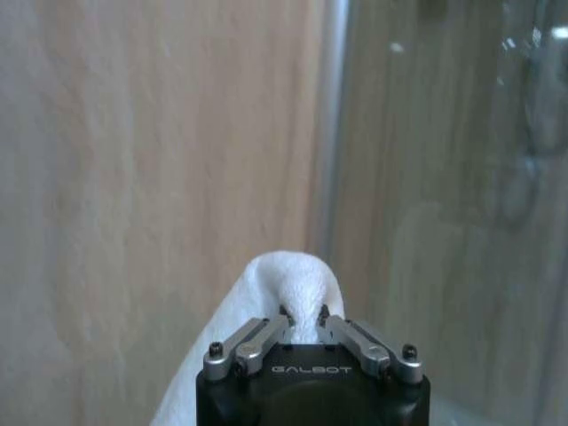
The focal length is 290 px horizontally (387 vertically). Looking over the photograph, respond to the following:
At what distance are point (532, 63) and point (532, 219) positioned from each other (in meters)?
0.16

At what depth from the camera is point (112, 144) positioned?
0.25 meters

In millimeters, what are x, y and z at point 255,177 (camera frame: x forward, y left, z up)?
(397, 45, 40)

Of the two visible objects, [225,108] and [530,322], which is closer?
[225,108]

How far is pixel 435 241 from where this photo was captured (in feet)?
1.51

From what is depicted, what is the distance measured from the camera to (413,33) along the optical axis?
18.58 inches

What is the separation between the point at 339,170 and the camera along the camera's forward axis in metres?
0.53

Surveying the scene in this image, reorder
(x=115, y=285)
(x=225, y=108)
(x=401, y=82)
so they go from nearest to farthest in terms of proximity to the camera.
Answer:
(x=115, y=285), (x=225, y=108), (x=401, y=82)

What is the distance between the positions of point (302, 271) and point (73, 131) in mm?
196

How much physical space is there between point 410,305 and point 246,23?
0.41 meters

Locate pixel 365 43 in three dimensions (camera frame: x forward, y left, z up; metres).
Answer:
(0.514, -0.137, 0.229)

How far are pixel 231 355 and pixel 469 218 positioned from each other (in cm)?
43.2

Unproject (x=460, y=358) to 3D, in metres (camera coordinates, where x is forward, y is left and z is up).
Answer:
(0.445, -0.266, -0.167)

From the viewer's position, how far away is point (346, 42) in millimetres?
514

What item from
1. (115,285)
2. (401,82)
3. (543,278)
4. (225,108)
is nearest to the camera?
(115,285)

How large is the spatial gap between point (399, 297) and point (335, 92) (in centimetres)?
29.2

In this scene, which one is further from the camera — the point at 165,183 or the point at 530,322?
the point at 530,322

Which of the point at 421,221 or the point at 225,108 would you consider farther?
the point at 421,221

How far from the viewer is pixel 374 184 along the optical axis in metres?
0.51

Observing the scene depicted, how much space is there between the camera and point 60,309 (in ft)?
0.75

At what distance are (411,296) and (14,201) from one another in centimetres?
49.6

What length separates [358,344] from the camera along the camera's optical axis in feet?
0.42

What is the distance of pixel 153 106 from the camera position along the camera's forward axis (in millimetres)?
271
